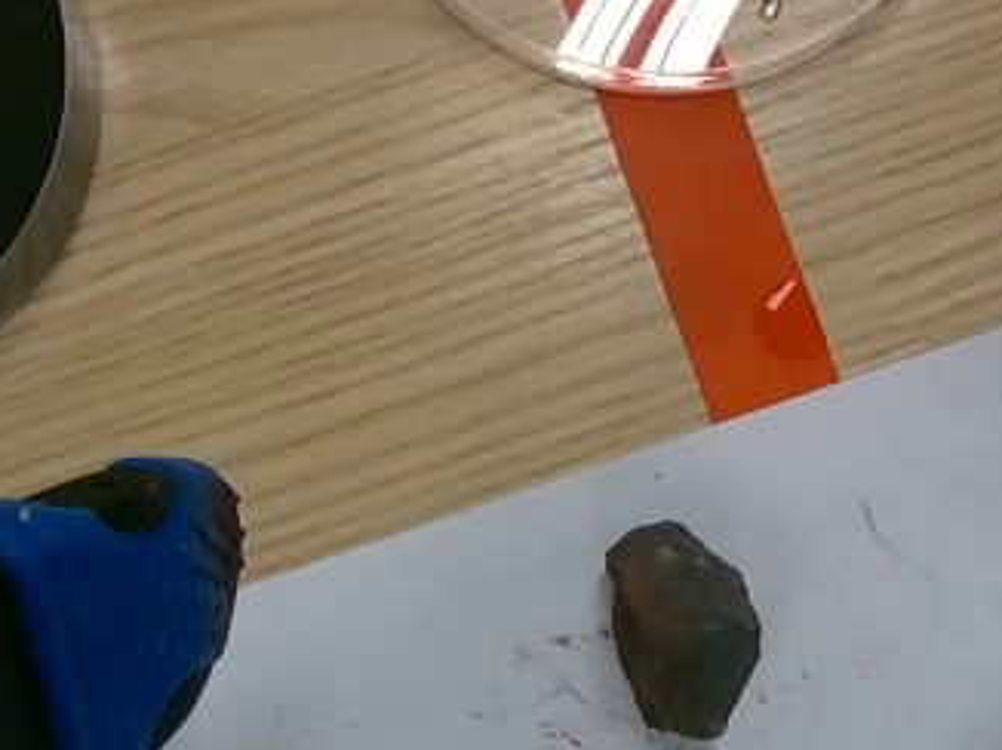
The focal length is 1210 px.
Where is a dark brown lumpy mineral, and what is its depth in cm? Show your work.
Location: (680, 603)
Edges: (659, 523), (712, 734)
Span in pixels = √((712 − 659)² + (734 − 523)²) = 218 px
True span ≈ 2.9 cm
Distance from the camera = focal length × true span / span in pixels = 1210 × 2.9 / 218 = 16.1 cm
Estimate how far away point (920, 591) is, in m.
0.176
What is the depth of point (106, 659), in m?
0.092
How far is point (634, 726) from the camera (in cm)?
17.4
